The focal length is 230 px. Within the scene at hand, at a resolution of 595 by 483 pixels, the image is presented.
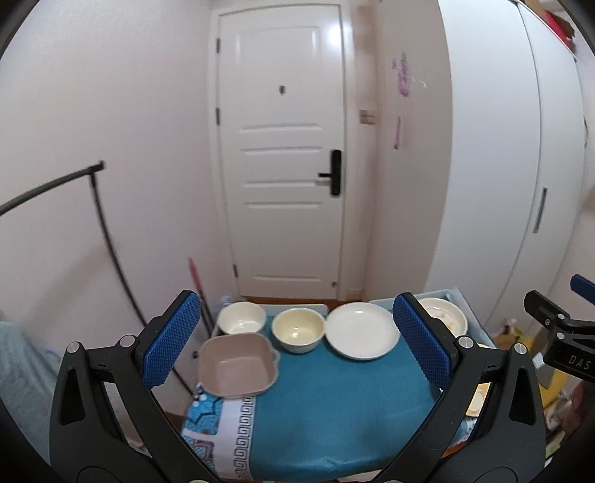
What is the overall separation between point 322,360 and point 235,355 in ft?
0.633

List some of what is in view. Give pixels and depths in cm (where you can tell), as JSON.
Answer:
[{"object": "square beige dish", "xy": [237, 363]}, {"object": "cream bowl", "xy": [298, 328], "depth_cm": 51.7}]

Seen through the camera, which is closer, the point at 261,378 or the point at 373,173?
the point at 261,378

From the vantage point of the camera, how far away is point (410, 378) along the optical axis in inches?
13.90

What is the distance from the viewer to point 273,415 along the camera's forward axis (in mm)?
315

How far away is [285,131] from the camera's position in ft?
3.805

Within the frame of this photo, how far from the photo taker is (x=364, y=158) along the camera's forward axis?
45.37 inches

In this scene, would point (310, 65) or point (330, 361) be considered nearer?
point (330, 361)

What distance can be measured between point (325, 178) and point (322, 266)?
555 mm

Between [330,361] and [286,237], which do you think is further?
[286,237]

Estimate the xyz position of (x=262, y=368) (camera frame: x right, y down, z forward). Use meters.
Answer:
(-0.073, 0.280, 0.424)

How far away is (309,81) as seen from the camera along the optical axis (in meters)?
1.036

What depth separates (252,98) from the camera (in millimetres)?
1102

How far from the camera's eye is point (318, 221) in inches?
52.45

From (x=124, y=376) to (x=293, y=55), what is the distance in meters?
1.414

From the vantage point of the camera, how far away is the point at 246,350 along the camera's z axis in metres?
0.458

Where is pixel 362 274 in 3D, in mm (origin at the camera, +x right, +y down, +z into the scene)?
(419, 242, 1415)

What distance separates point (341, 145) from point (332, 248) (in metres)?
0.611
